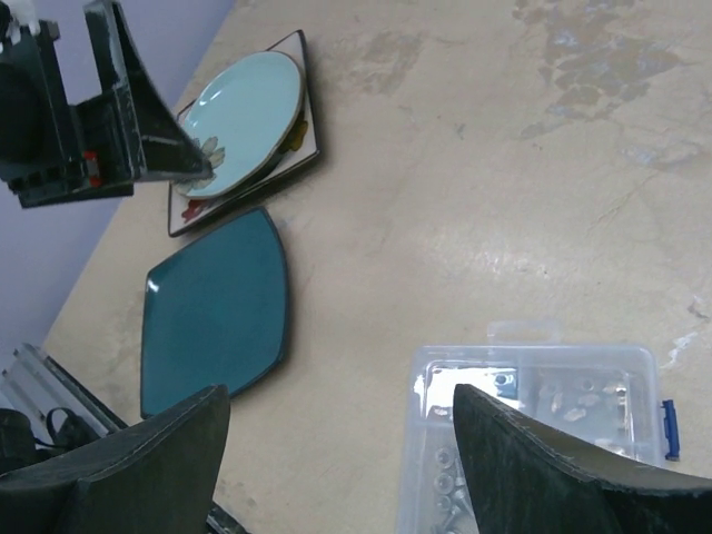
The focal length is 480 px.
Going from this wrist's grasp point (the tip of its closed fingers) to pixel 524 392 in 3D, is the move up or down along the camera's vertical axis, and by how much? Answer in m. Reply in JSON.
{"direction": "down", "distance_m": 0.039}

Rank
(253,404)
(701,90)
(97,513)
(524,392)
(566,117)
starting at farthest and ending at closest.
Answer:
(253,404)
(566,117)
(701,90)
(524,392)
(97,513)

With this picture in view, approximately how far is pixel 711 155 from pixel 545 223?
105 mm

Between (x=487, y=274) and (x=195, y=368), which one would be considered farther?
(x=195, y=368)

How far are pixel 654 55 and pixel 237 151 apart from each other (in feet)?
1.33

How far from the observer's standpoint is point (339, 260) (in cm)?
42.9

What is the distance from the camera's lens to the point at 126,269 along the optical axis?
0.60 m

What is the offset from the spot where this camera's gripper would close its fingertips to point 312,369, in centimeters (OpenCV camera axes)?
(-3.1, 4.7, 25.2)

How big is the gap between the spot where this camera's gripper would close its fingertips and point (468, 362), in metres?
0.20

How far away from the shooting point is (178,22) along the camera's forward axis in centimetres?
70.3

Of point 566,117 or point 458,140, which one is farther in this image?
point 458,140

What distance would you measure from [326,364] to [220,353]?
10.5 centimetres

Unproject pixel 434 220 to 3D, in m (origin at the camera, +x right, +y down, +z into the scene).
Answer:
(0.063, -0.037, 0.396)

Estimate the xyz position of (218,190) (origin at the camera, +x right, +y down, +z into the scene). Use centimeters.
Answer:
(-14.5, -8.0, 50.4)

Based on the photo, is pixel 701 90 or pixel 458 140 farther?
pixel 458 140

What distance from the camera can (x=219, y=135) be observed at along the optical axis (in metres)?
0.58

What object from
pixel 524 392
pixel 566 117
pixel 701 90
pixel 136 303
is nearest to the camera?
pixel 524 392

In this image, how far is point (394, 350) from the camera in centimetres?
36.7

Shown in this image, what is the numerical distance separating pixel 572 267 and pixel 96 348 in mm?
525

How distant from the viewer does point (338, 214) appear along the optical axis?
452 millimetres

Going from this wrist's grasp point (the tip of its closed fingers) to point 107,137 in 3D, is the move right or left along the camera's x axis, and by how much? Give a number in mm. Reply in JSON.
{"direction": "left", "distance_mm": 138}

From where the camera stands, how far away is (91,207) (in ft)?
2.18

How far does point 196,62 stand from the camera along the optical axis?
0.73 metres

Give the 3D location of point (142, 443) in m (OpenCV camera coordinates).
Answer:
(-0.040, 0.033, 0.089)

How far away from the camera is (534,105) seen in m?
0.39

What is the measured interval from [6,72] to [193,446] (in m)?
0.26

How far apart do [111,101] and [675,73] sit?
37.2cm
